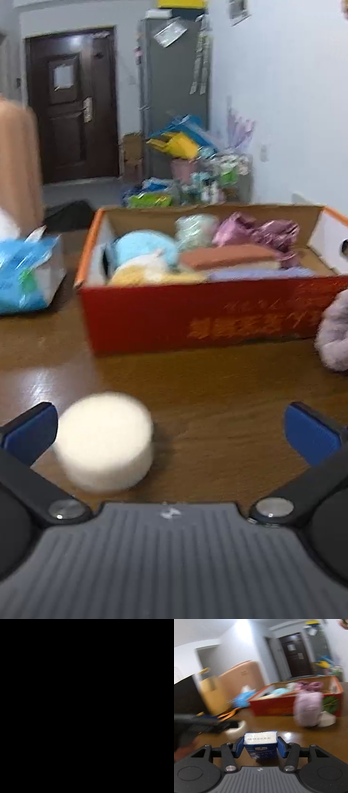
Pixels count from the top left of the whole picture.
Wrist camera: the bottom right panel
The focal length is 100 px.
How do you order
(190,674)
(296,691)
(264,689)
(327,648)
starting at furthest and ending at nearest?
(190,674)
(327,648)
(264,689)
(296,691)

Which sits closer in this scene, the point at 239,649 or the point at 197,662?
the point at 197,662

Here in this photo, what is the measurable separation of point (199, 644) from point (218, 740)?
3557 mm

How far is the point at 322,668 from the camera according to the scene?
226.7cm

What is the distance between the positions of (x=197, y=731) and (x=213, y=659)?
4.348 meters

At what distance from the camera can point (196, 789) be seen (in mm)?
27

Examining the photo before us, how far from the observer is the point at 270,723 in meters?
0.312

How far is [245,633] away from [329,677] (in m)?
3.031

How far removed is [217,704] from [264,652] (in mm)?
2911

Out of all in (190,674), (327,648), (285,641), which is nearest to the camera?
(327,648)

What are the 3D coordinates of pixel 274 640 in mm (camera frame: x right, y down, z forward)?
(614, -3003, 3787)

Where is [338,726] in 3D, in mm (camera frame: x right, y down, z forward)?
(193, 46, 188)

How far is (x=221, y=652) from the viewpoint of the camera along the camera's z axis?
3149 millimetres

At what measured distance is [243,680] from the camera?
0.609 m

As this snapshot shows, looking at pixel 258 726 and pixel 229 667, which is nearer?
pixel 258 726

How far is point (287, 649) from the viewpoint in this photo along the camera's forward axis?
4040 mm

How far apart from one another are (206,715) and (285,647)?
470.3 centimetres

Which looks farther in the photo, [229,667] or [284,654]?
[284,654]

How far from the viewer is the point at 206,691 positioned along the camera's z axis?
21.75 inches

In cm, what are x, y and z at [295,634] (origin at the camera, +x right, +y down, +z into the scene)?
(153.7, -330.0, 343.7)

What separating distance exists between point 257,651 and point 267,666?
60.0 centimetres

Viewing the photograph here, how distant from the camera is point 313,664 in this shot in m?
3.569

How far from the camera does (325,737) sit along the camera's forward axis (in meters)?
0.180
